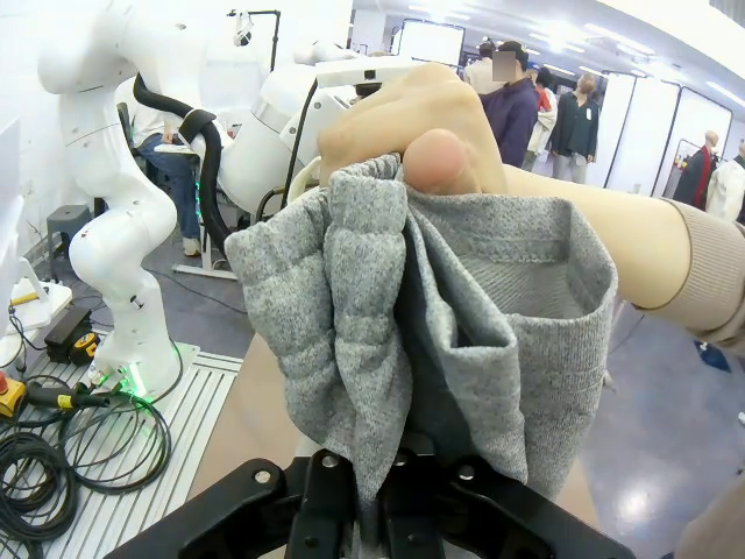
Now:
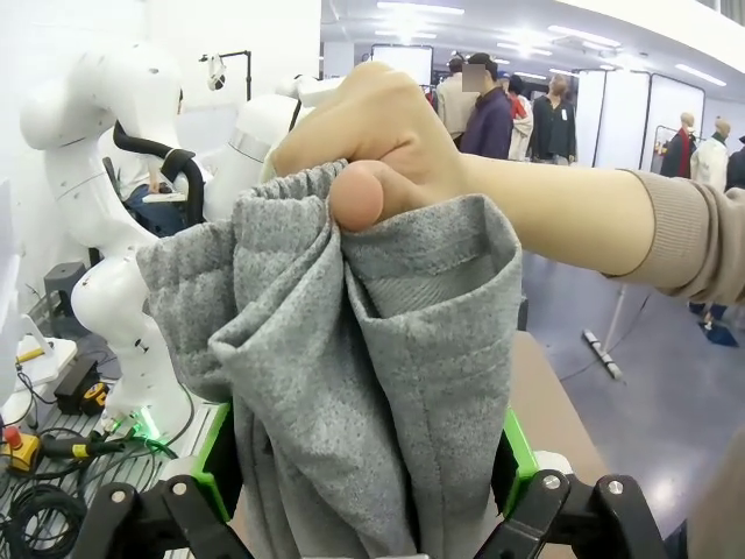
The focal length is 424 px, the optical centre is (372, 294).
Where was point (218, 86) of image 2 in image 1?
[243, 43]
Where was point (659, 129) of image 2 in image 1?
[682, 143]
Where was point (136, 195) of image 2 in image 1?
[149, 143]
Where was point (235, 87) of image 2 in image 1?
[260, 46]
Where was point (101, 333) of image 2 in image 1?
[97, 286]
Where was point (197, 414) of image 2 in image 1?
[185, 374]
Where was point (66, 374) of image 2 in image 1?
[59, 321]
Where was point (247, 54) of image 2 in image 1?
[276, 13]
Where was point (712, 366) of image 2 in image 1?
[702, 387]
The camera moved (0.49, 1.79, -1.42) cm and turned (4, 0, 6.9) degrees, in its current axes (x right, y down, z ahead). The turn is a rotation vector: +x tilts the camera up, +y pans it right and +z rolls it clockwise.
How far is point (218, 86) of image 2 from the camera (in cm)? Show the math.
Same point in image 1: (243, 43)
Lens distortion: too large to triangulate
Depth ~ 218.3 cm
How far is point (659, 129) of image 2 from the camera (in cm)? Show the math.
Same point in image 1: (682, 143)
Lens distortion: too large to triangulate
Depth ~ 365.6 cm
